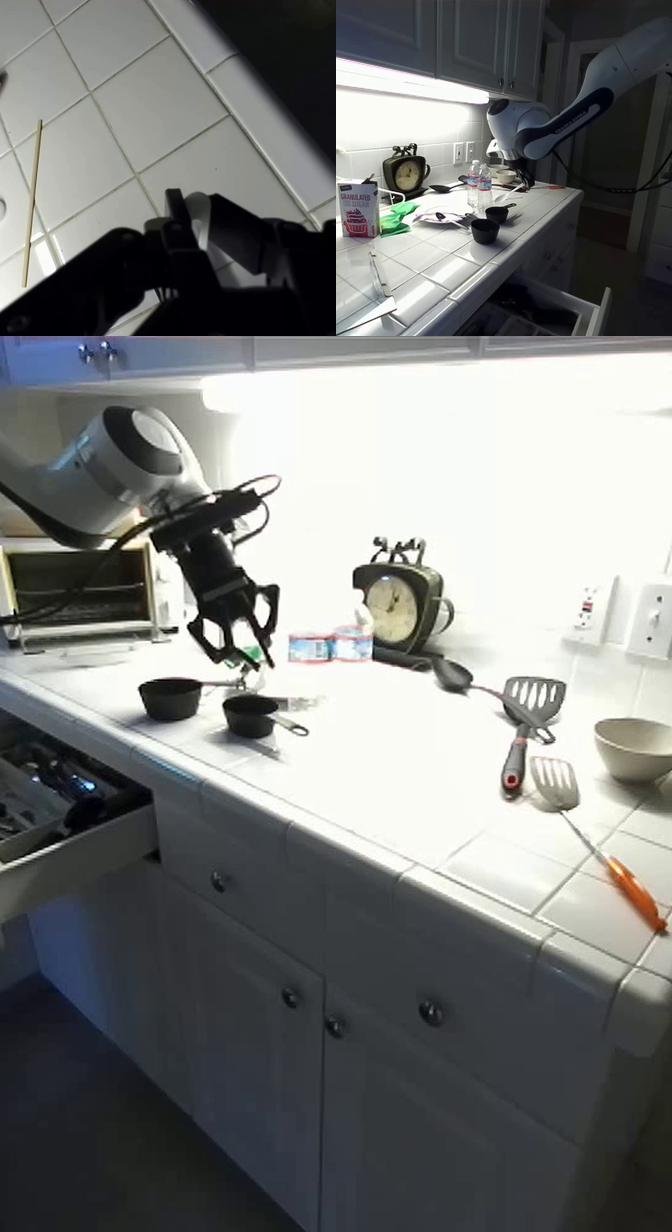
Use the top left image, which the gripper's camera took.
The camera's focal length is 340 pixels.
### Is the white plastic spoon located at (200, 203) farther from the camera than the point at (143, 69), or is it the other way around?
My answer is the point at (143, 69).

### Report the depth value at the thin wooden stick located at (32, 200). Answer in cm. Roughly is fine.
35 centimetres from the camera.

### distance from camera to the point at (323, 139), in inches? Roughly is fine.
It's roughly 46 inches from the lens.

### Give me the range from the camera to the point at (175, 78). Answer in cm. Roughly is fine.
Somewhere near 34 centimetres.

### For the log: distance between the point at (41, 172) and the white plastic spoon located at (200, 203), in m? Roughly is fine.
Roughly 0.26 metres.

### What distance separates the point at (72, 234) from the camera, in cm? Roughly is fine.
33 centimetres.

